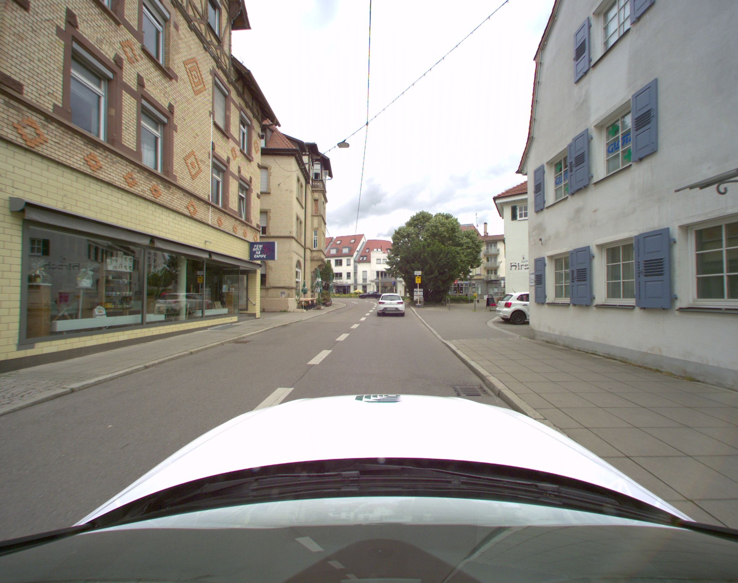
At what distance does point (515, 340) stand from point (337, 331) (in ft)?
20.3

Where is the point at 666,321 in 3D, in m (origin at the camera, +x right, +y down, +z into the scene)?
(5.00, 0.54, 4.72)

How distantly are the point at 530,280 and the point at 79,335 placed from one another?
11.7 meters

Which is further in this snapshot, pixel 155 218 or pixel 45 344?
pixel 155 218

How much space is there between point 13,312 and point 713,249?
1171 centimetres

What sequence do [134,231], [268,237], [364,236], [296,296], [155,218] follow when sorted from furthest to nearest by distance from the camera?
[364,236], [296,296], [268,237], [155,218], [134,231]

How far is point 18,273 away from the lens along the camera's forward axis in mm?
4994

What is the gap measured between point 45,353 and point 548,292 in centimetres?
1171

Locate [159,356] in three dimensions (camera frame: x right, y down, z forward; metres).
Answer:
(-4.79, 1.47, 6.17)

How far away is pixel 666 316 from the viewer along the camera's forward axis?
4736mm

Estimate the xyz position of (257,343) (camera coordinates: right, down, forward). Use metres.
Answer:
(-3.49, 1.58, 8.25)

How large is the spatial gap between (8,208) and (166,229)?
3.58m

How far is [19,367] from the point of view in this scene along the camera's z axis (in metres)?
5.00

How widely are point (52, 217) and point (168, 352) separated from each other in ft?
11.1

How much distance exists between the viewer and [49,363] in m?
5.39

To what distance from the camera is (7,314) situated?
15.9 ft

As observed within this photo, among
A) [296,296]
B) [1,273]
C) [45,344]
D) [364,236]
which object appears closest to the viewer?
[1,273]

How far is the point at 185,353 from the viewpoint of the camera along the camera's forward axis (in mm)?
6675

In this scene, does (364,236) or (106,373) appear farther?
(364,236)

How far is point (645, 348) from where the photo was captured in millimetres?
5070

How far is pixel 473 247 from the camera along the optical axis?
1639 inches

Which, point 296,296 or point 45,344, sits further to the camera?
point 296,296

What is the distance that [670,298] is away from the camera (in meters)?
4.66
